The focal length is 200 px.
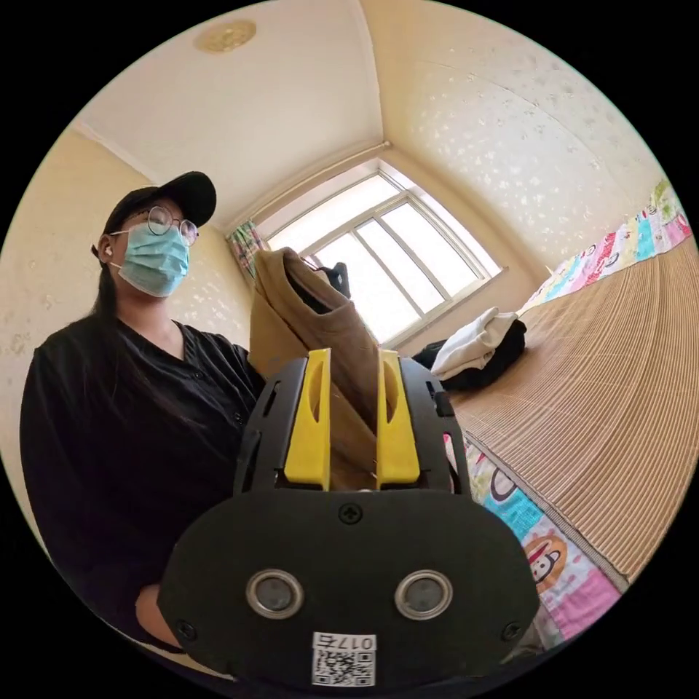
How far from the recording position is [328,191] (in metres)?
2.35

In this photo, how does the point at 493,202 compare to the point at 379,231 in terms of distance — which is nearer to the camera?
the point at 493,202

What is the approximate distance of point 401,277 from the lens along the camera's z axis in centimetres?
208.2

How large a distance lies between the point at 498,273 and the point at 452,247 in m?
0.62

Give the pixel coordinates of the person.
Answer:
(132, 408)

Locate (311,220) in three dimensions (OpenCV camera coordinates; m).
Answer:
(-0.551, -1.918, 2.463)

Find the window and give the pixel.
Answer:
(378, 247)

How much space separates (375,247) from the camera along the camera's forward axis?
7.165ft

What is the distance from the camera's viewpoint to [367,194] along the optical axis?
2292 millimetres

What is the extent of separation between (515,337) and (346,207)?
2.68 m

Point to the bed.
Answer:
(618, 408)

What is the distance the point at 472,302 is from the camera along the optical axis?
1759 millimetres

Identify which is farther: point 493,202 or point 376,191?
point 376,191

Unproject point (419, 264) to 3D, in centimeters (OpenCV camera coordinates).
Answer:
(75.4, -101.3, 203.4)

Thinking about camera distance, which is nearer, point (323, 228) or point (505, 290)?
point (505, 290)

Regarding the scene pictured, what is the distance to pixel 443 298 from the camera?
197.7 centimetres

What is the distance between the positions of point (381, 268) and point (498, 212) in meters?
1.44

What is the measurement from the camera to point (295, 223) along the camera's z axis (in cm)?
251.5

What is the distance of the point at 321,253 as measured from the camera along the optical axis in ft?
7.74

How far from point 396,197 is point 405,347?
78.28 inches

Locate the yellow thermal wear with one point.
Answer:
(306, 328)
